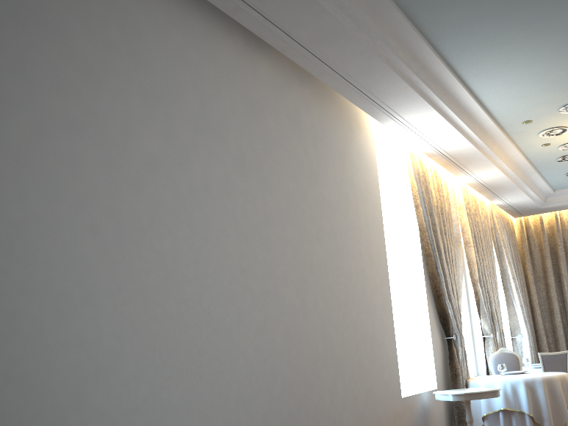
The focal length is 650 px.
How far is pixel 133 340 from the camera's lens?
4.00m

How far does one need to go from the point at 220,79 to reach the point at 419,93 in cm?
272

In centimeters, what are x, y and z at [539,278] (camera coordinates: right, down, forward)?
(573, 148, 1454)

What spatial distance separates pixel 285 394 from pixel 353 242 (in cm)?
227

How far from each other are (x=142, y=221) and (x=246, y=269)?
122cm

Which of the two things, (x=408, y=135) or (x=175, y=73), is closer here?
(x=175, y=73)

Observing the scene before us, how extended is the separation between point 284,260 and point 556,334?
10244 millimetres

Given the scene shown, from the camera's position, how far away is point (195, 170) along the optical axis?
4879 mm

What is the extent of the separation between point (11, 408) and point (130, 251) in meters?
1.23

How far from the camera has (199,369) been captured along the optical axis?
4.51 metres

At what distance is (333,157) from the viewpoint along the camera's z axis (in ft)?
23.4

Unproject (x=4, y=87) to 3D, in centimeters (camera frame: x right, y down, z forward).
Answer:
(-150, -67, 352)

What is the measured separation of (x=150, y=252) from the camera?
4286 mm

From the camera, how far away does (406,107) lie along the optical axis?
7558 millimetres

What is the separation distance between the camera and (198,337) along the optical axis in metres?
4.56

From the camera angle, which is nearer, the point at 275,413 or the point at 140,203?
the point at 140,203

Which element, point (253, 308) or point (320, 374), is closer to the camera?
point (253, 308)

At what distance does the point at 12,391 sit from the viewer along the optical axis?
10.6ft

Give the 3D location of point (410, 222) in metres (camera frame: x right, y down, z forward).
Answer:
(1.82, 0.13, 9.37)

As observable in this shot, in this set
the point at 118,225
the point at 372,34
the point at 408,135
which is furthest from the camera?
the point at 408,135

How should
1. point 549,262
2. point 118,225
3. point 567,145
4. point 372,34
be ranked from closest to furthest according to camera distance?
point 118,225
point 372,34
point 567,145
point 549,262

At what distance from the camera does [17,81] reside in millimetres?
3601

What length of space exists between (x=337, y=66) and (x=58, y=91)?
3190 mm
